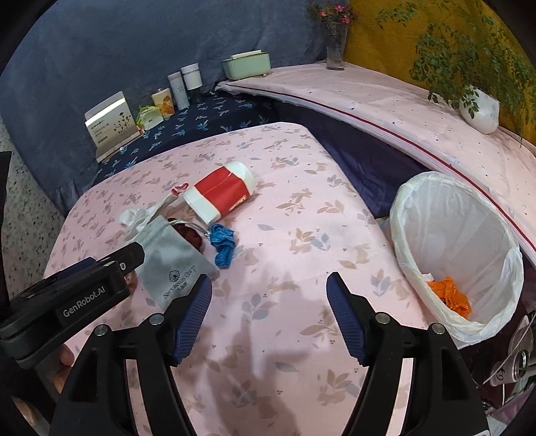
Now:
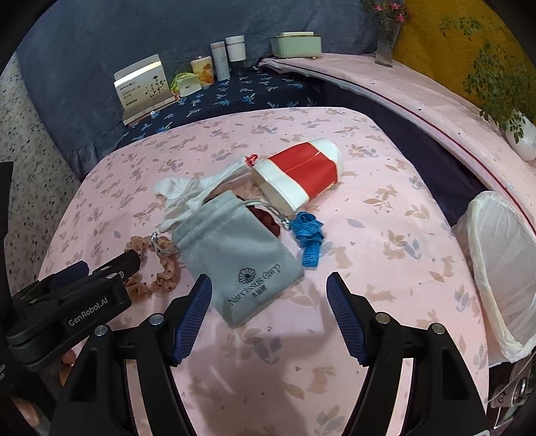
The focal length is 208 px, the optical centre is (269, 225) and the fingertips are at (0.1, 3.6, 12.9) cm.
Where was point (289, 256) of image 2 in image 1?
[203, 259]
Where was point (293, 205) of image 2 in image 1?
[206, 220]
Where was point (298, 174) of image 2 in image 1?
[212, 194]
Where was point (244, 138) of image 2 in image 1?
[188, 167]
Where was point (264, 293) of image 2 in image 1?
[185, 288]
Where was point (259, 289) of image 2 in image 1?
[182, 285]
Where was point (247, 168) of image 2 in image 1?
[174, 196]
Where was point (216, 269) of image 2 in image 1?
[154, 274]
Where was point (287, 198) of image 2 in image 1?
[202, 215]
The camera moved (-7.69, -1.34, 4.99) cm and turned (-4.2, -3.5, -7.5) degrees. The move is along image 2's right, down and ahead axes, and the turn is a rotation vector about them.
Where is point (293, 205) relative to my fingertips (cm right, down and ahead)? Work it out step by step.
In image 1: (206, 220)
Lens distortion: small
Without the rotation = (206, 220) rotated by (4.2, 3.5, 7.5) degrees = (221, 198)
Shift in x = 221 − 293 = -72 px
Pixels from centre = 221 − 269 = -48 px
Depth = (focal length × move right − pixels from centre × move ahead) / shift = (208 × (-7.69) − (-48) × 4.99) / (-72) = (-1599.52 − (-239.52)) / (-72) = -1360 / (-72) = 18.9 cm
Right of the camera = (x − centre x) × depth / focal length = (293 − 269) × 18.9 / 208 = 2.2 cm
Down from the camera = (y − centre y) × depth / focal length = (205 − 225) × 18.9 / 208 = -1.8 cm
From the fingertips = (right, down, depth) − fingertips = (2.2, -1.8, 18.9) − (0.1, 3.6, 12.9) = (2.1, -5.4, 6.0) cm
Would the fingertips close on that exact spot? no
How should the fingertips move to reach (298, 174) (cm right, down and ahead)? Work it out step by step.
In image 1: (212, 194)
Lens distortion: small
Without the rotation = (212, 194) rotated by (4.2, 3.5, 7.5) degrees = (230, 172)
Shift in x = 230 − 298 = -68 px
Pixels from centre = 230 − 269 = -39 px
Depth = (focal length × move right − pixels from centre × move ahead) / shift = (208 × (-7.69) − (-39) × 4.99) / (-68) = (-1599.52 − (-194.61)) / (-68) = -1404.91 / (-68) = 20.7 cm
Right of the camera ≈ 2.9 cm
Down from the camera ≈ -5.2 cm
From the fingertips = (right, down, depth) − fingertips = (2.9, -5.2, 20.7) − (0.1, 3.6, 12.9) = (2.8, -8.8, 7.8) cm
Would the fingertips close on that exact spot? no
